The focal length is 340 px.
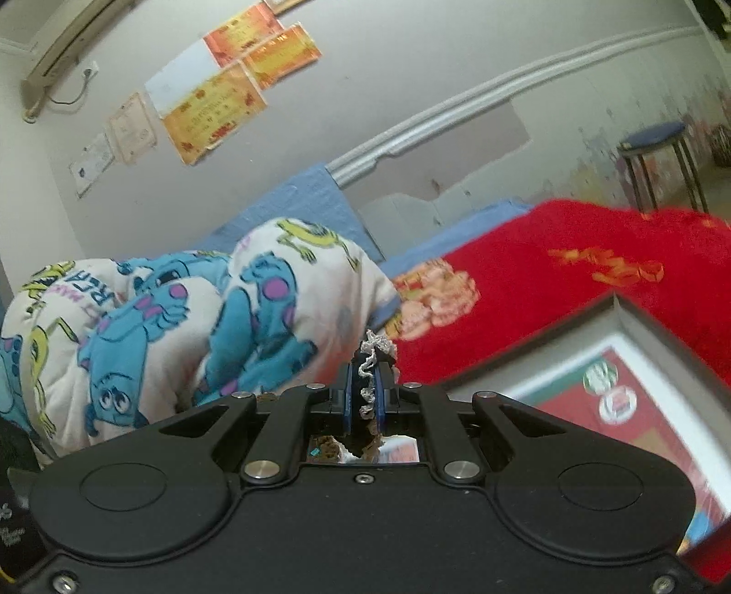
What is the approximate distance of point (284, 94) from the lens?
105.0 centimetres

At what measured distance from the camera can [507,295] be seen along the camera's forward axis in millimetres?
419

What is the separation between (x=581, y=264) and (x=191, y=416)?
1.418 feet

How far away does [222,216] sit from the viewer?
3.786 ft

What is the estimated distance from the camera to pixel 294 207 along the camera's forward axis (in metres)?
1.139

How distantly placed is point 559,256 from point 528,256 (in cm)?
6.6

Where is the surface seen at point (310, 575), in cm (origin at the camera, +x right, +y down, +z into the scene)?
(-0.7, 3.8, 3.3)

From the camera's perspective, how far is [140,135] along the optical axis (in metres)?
1.061

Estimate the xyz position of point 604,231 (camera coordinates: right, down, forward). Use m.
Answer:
(0.355, -0.084, 0.408)

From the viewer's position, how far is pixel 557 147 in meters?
1.082

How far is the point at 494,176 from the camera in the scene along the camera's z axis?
3.664ft

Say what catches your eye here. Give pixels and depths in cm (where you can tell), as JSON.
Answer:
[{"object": "open box", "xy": [617, 389], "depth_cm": 19.0}, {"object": "red bedspread", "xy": [571, 274], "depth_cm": 36.0}, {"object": "blue stool", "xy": [653, 136]}, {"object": "white crocheted lace strip", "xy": [373, 354]}]

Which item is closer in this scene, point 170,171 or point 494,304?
point 494,304

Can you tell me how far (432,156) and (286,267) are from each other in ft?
2.781

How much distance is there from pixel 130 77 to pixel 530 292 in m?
1.627

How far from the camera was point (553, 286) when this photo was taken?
0.368 meters

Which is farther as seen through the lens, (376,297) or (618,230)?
(376,297)

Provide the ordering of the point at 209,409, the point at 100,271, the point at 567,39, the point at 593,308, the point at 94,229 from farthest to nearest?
1. the point at 94,229
2. the point at 567,39
3. the point at 100,271
4. the point at 593,308
5. the point at 209,409
